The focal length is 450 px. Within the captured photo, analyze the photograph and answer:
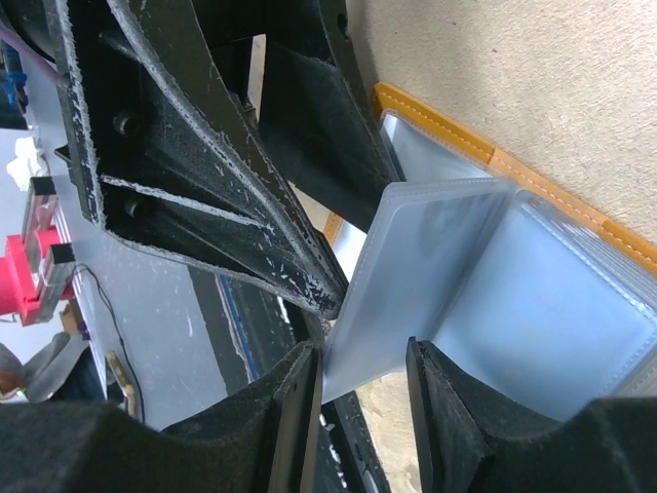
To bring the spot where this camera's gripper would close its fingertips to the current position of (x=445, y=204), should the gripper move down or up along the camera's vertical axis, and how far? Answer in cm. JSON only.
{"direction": "up", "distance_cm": 3.9}

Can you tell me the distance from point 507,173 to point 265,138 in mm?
95

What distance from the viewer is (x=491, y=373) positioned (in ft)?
0.461

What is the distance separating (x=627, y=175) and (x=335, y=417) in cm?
20.4

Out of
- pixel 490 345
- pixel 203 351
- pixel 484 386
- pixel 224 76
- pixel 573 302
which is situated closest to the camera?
pixel 484 386

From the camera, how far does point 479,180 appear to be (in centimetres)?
12.9

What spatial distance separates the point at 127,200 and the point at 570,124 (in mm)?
138

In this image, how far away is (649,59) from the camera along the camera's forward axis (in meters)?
0.110

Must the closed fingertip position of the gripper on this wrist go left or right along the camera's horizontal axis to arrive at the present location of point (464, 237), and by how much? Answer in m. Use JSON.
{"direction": "right", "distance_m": 0.029}

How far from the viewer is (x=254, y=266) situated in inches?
5.67

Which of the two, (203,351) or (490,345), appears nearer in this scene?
(490,345)

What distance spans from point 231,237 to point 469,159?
3.41 inches

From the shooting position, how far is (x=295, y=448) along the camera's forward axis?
0.322 feet

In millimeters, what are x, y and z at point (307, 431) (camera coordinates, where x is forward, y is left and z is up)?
(115, 5, -48)

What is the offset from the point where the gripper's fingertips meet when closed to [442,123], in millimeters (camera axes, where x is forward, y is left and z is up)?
(16, -30, 74)

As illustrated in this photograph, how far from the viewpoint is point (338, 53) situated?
152 mm

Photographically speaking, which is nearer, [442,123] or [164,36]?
[164,36]

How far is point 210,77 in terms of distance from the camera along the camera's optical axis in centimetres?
11.4

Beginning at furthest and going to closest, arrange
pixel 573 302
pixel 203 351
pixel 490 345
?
pixel 203 351
pixel 490 345
pixel 573 302

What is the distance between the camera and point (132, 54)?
0.120m

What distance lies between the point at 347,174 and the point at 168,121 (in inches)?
2.53

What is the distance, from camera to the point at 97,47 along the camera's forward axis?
0.113m

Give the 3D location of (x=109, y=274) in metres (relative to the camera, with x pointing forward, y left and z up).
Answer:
(0.556, 0.259, -0.034)

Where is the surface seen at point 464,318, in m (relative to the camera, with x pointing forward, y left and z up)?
(0.150, -0.047, -0.025)

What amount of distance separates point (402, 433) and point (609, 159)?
15.5 centimetres

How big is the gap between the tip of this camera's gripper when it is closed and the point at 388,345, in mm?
9

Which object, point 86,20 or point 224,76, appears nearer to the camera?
point 86,20
